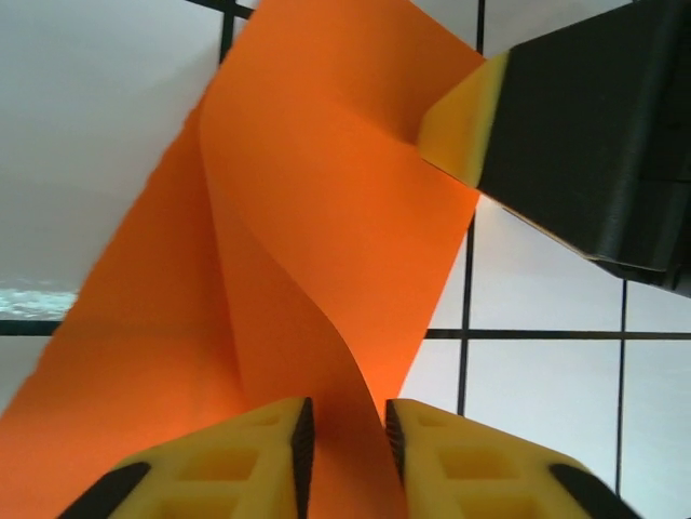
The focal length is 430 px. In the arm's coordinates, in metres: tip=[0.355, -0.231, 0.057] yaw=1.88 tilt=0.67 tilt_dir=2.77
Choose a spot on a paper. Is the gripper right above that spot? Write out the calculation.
Paper: at (324, 195)
Spot straight below the gripper: (349, 417)
Gap right in the image ≈ 0.013 m (measured in the arm's xy plane; from this camera angle, the point appears left of the landing spot)
Gap up in the image ≈ 0.059 m
Image right, in the arm's axes = (cos(yaw), sin(yaw)) = (cos(1.88), sin(1.88)) = (-0.304, 0.953)
Image up, in the arm's axes = (-sin(yaw), cos(yaw)) = (-0.953, -0.304)
Move = gap right × image right + gap up × image up = 0.013 × (-0.304, 0.953) + 0.059 × (-0.953, -0.304) = (-0.060, -0.006) m
Goal = tip + move = (0.355, -0.231) + (-0.060, -0.006) = (0.295, -0.237) m
Length of the move = √((-0.060)² + (-0.006)²) = 0.060 m
Lined up (within 0.02 m)? 0.060 ≥ 0.02, so no
